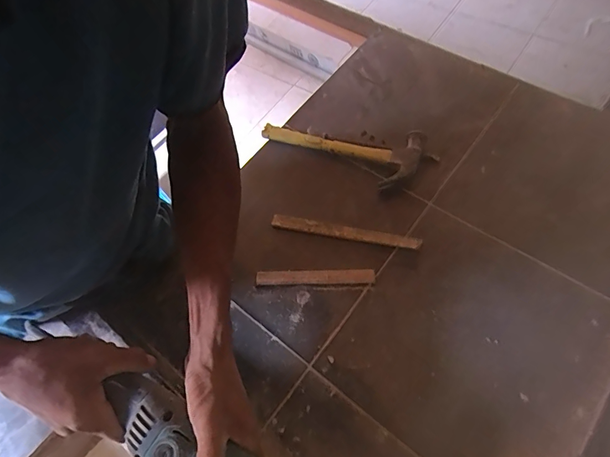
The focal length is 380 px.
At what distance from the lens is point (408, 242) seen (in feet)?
1.813

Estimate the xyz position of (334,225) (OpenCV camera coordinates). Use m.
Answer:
(0.047, -0.005, 0.586)

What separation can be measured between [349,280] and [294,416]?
7.50 inches

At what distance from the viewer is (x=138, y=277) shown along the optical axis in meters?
0.549

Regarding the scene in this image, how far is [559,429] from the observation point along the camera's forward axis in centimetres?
42.5

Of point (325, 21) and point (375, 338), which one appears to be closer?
point (375, 338)

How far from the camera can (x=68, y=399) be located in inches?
13.02

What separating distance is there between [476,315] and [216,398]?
34.7cm

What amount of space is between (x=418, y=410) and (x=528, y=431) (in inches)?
4.81

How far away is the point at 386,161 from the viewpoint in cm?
61.6

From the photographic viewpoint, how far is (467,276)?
52.6 cm

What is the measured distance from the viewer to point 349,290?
53.8cm

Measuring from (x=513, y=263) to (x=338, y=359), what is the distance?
275 millimetres

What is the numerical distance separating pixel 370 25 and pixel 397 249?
1.763 m

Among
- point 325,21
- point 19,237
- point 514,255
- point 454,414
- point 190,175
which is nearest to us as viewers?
point 19,237

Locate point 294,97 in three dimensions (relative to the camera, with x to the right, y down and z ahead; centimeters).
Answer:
(-5.2, -66.8, 194.9)

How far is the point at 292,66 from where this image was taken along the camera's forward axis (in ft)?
6.652

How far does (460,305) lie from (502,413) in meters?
0.134

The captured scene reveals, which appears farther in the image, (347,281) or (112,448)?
(112,448)

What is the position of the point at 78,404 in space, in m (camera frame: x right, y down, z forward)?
(-0.195, 0.153, 0.334)

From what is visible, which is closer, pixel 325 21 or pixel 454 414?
pixel 454 414

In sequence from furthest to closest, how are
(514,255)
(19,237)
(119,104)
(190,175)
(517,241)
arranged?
(517,241) > (514,255) > (190,175) > (19,237) > (119,104)

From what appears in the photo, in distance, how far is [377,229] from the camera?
576 mm
